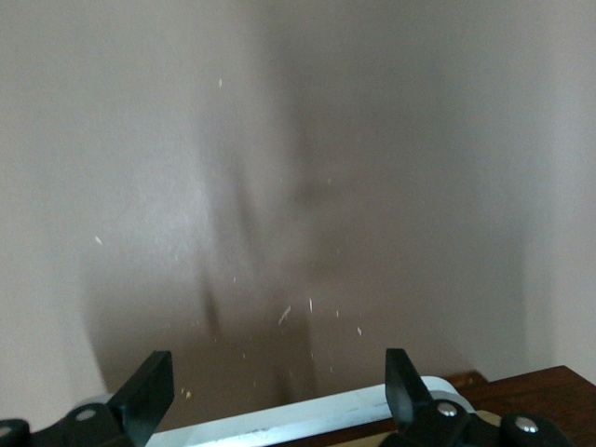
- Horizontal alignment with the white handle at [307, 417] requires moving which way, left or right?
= right
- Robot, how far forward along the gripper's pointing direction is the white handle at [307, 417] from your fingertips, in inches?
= 1.0
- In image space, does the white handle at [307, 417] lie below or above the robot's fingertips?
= below
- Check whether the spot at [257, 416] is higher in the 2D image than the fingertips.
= no
